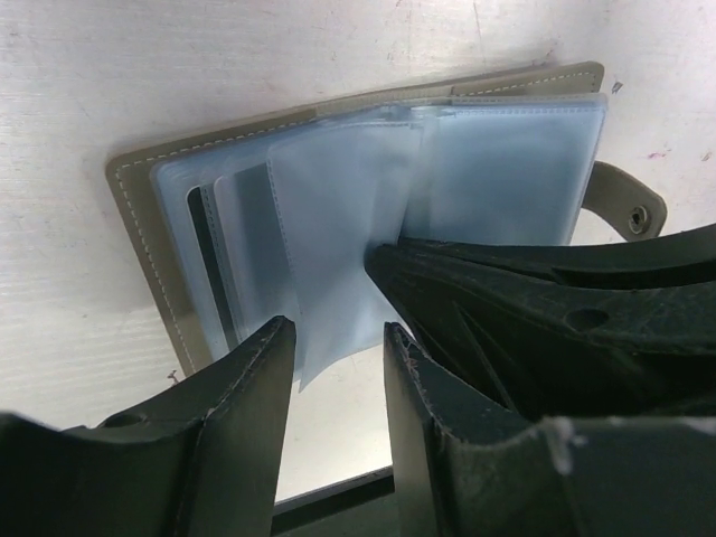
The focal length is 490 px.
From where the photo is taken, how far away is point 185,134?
0.424ft

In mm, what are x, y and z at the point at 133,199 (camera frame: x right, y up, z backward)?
(-62, 19, -133)

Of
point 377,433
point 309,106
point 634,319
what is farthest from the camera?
point 377,433

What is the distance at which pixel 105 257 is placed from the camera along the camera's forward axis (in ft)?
0.456

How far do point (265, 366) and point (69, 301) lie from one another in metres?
0.075

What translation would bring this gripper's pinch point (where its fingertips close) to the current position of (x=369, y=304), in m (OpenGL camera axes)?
(0.011, 0.005, -0.039)

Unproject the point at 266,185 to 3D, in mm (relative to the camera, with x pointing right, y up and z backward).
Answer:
(-26, 24, -138)

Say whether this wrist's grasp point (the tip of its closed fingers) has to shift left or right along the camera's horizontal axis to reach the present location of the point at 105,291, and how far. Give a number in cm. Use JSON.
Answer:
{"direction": "left", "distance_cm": 7.0}

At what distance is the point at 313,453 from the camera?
9.69 inches

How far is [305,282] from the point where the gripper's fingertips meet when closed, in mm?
24

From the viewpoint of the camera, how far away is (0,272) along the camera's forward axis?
128 mm

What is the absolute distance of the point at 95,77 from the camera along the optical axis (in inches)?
4.45

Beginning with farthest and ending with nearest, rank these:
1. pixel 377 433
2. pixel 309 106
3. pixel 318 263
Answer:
pixel 377 433 → pixel 318 263 → pixel 309 106

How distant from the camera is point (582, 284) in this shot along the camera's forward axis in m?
0.134

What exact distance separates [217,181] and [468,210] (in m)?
0.086

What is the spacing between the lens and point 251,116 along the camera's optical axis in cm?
13.4

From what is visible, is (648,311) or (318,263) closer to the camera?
(648,311)

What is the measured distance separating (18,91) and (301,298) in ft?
0.318

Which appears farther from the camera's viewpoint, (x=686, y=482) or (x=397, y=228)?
(x=397, y=228)

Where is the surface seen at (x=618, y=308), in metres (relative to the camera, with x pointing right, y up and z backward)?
(0.062, -0.009, -0.115)

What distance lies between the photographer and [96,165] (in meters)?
0.124

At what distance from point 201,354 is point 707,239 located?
0.157 m

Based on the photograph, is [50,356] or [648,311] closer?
[648,311]

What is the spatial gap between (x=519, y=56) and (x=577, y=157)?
3.9cm

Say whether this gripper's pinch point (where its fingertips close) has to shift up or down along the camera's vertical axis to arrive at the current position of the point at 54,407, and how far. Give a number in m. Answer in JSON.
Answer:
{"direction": "down", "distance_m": 0.028}

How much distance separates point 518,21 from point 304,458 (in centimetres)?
21.1

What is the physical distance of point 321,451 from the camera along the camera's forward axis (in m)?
0.247
